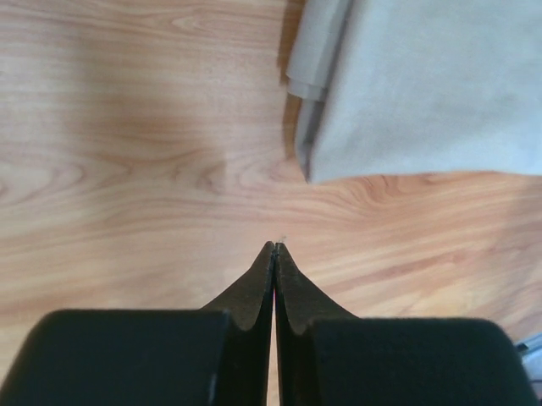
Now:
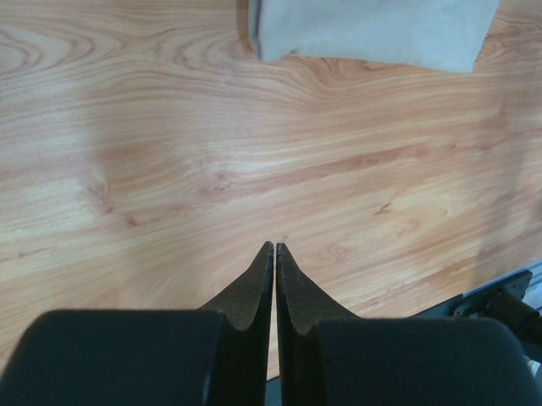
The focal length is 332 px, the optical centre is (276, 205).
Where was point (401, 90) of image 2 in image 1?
[458, 201]
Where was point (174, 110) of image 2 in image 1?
[187, 239]
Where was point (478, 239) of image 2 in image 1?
hidden
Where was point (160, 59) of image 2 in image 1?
[177, 185]
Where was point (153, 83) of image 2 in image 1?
[163, 212]
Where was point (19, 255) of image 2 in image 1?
out of view
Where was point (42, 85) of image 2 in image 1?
[4, 223]
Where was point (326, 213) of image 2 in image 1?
hidden
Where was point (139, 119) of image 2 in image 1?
[139, 252]
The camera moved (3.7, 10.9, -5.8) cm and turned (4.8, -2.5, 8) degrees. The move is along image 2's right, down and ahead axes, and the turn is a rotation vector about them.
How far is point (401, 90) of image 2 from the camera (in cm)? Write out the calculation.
Match in image 1: (458, 201)
Lens distortion: small
With the camera's turn undone = (458, 201) rotated by (-4.8, 2.5, -8) degrees = (477, 202)
Disparity in y = 202 - 90 = 112 px
Pixels from centre = 202 - 205 = -3 px
Depth = (focal length * move down - pixels from centre * move ahead) / disparity = (332 * 10.9 - (-3) * (-5.8)) / 112 = (3618.8 - 17.4) / 112 = 3601.4 / 112 = 32.2 cm
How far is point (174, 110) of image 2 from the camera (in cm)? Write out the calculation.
Match in image 1: (187, 239)
Lens distortion: small
With the camera's turn undone = (187, 239) rotated by (-4.8, 2.5, -8) degrees = (209, 278)
Disparity in y = 278 - 110 = 168 px
Pixels from centre = 278 - 205 = 73 px
Depth = (focal length * move down - pixels from centre * move ahead) / disparity = (332 * 10.9 - 73 * (-5.8)) / 168 = (3618.8 - (-423.4)) / 168 = 4042.2 / 168 = 24.1 cm
